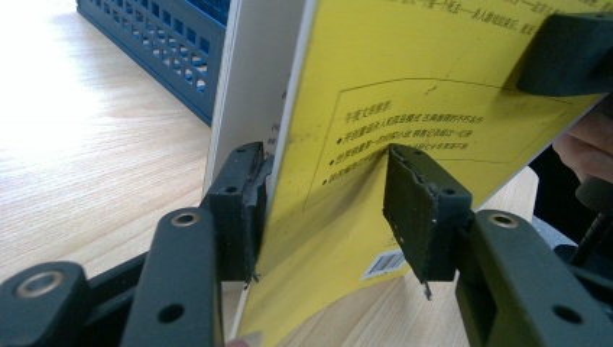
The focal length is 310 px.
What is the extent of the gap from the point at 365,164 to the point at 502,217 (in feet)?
0.13

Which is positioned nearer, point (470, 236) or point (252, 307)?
point (470, 236)

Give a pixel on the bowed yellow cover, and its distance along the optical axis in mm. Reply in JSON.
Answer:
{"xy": [434, 93], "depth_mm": 104}

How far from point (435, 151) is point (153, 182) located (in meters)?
0.19

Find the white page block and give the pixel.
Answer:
(253, 87)

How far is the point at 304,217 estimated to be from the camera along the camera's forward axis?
0.10 meters

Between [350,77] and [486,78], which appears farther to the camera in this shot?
[486,78]

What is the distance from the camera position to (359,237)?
150 mm

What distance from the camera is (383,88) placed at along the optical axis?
9.0 cm

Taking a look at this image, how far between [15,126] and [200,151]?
0.12 m

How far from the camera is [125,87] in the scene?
28.8 centimetres

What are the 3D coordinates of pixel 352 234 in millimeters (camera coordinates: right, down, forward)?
(20, 27, 141)

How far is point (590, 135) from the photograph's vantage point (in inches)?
6.14

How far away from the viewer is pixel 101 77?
11.36 inches

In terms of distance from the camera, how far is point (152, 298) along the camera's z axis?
52 mm

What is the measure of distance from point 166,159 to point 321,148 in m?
0.19

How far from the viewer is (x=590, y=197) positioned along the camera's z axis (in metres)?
0.18

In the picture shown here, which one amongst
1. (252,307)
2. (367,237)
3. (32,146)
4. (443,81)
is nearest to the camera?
(443,81)

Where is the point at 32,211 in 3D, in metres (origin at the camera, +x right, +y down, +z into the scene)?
(-0.158, 0.022, 0.180)
